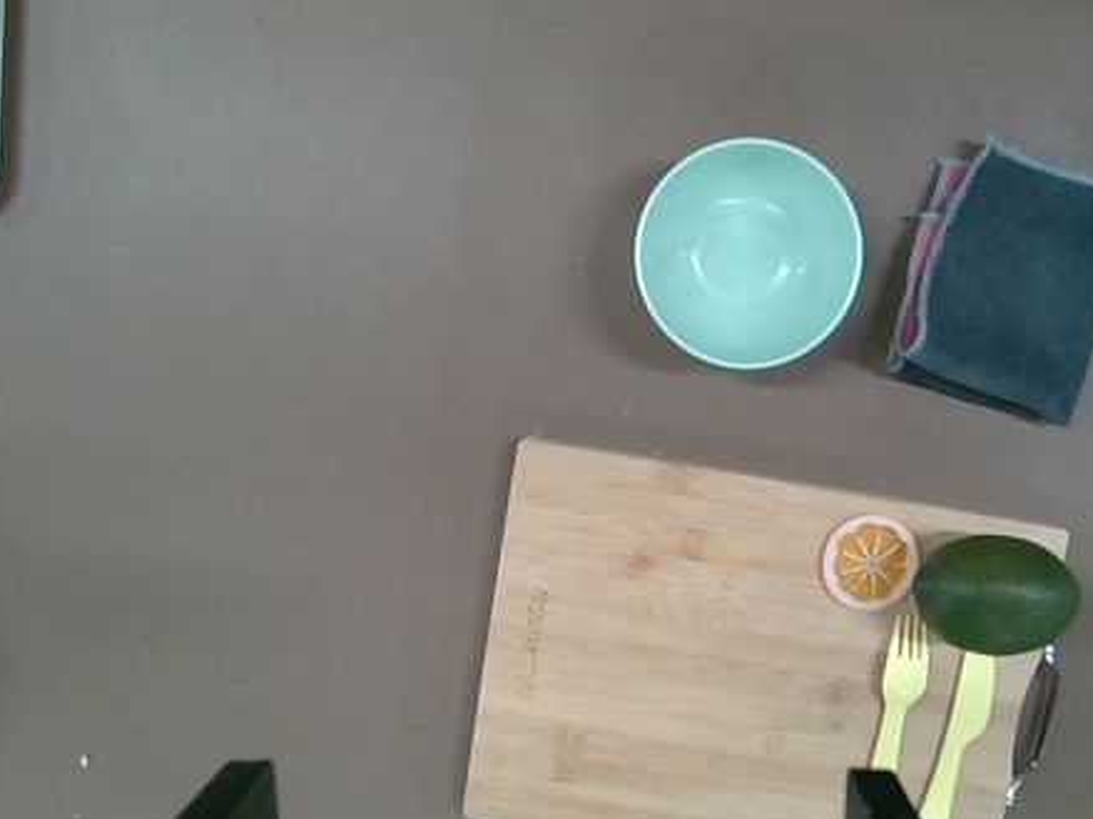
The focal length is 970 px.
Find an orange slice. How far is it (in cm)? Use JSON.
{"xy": [867, 558], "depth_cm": 56.3}
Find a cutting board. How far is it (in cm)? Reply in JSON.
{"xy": [680, 698], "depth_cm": 57.9}
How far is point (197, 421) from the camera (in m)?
0.574
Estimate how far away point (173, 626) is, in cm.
58.9
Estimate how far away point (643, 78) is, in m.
0.549
